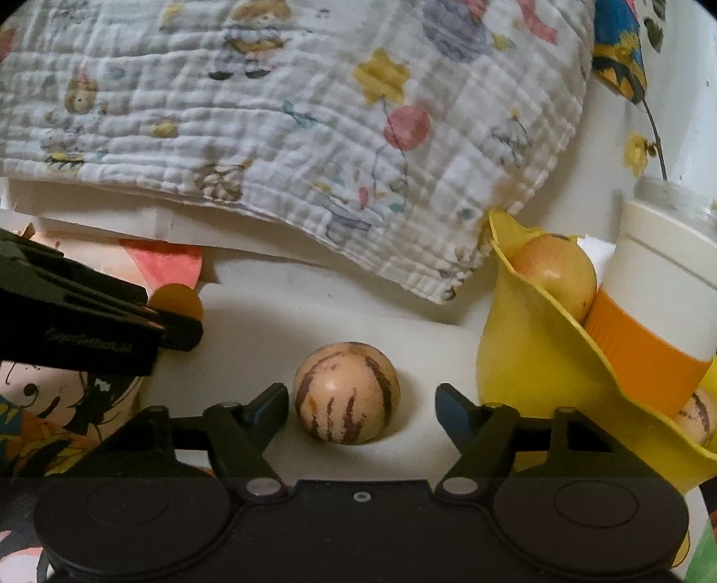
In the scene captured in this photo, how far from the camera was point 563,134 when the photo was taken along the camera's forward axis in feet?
0.522

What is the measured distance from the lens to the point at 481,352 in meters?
0.186

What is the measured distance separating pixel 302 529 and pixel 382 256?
170 millimetres

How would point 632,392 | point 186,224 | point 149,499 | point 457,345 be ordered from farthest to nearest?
point 457,345
point 186,224
point 632,392
point 149,499

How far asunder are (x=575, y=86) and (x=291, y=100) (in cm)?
16.6

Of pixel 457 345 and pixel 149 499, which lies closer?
pixel 149 499

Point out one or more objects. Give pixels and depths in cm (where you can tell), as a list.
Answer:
- white worktop (278, 332): 20.9 cm
- yellow wavy-rimmed bowl (533, 359): 12.4 cm
- pale yellow-pink fruit (555, 278): 14.6 cm
- orange band (642, 359)
- striped fruit (345, 393): 13.6 cm

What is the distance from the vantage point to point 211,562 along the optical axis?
34 millimetres

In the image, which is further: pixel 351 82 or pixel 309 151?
pixel 309 151

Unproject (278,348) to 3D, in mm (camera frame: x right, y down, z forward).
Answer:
(-51, 24, 198)

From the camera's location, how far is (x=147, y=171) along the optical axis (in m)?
0.161

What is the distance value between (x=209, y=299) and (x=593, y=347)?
21.9 centimetres

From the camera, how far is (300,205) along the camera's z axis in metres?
0.180

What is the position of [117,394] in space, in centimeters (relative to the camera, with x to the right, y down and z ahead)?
(-12.7, 4.4, 13.5)

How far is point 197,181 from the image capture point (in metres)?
0.169

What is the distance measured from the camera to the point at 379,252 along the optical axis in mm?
197

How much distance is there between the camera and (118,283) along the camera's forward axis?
0.153 m

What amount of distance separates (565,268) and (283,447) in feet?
0.539
